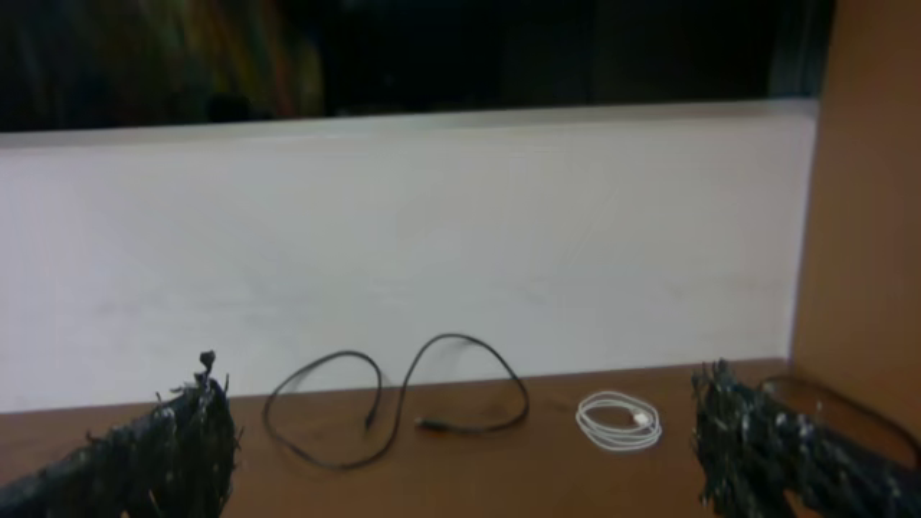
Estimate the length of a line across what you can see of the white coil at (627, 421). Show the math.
True size ≈ 9.5 cm
Endpoints: (577, 421), (658, 421)
Apparent size = 658 − 577 = 81 px
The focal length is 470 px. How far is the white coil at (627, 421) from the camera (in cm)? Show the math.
Depth = focal length × true size / apparent size = 470 × 9.5 / 81 = 55.1 cm
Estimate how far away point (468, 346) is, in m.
0.668
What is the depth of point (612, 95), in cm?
63.1
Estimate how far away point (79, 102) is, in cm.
58.4
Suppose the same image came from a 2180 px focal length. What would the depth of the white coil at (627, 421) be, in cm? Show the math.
Depth = focal length × true size / apparent size = 2180 × 9.5 / 81 = 255.7 cm
